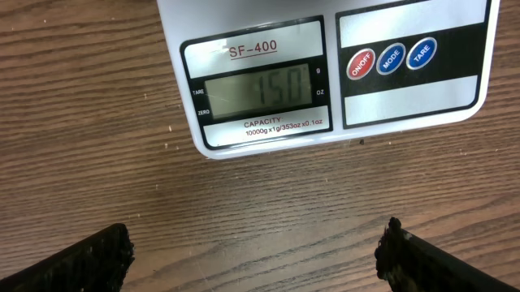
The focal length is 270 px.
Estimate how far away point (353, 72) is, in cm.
12.8
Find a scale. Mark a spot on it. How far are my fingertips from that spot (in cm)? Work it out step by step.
Where the fingertips would meet: pixel (258, 240), depth: about 9.5 cm
Scale: pixel (305, 72), depth: about 12.8 cm
Ahead = object depth - fingertip depth = 12.8 - 9.5 = 3.3 cm
Right of the fingertips: about 2.3 cm
Down from the fingertips: about -7.0 cm
Distance = sqrt(ahead^2 + right^2 + down^2) = sqrt(3.3^2 + 2.3^2 + (-7.0)^2) = 8.1 cm
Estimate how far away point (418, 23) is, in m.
0.120
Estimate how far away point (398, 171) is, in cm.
15.9
